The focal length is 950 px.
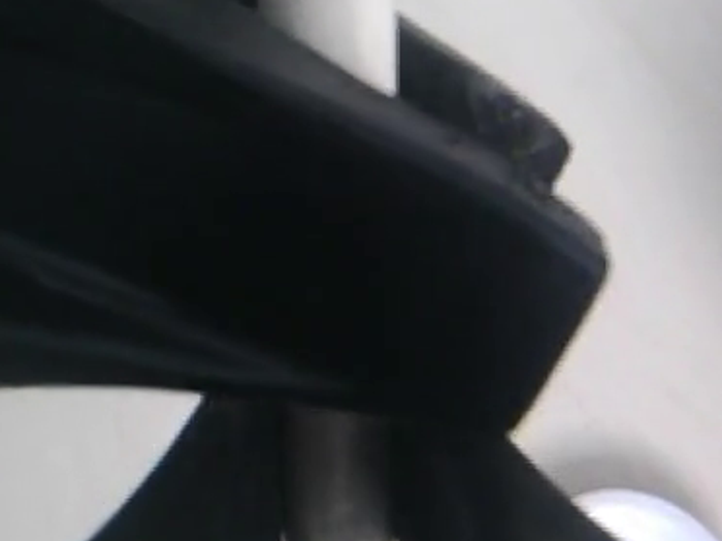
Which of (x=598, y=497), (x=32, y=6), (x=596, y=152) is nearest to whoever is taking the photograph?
(x=32, y=6)

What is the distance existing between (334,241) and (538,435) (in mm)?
261

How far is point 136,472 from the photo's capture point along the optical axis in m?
0.37

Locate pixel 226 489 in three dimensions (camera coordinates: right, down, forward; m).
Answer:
(-0.012, 0.019, 0.087)

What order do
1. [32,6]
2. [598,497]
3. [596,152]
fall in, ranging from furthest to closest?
1. [596,152]
2. [598,497]
3. [32,6]

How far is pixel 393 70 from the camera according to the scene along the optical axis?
0.269 ft

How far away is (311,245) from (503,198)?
0.02 metres

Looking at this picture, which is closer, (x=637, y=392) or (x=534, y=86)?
(x=637, y=392)

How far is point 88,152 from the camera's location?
0.07 metres

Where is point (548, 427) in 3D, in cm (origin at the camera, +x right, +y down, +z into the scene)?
(6.1, 5.0, 32.4)

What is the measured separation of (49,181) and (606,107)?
12.69 inches

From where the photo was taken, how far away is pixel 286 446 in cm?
10.1

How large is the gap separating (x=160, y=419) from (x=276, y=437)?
0.930 feet

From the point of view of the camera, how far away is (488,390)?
3.26 inches

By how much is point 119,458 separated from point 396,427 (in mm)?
292

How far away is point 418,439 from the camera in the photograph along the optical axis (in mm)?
96

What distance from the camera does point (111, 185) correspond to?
2.83 inches

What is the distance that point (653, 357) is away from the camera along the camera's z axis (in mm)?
323

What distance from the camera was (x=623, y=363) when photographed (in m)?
0.33

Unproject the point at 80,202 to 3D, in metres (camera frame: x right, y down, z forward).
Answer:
(-0.021, -0.005, 0.072)

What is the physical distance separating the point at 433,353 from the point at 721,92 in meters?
0.31

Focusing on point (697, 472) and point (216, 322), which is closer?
point (216, 322)
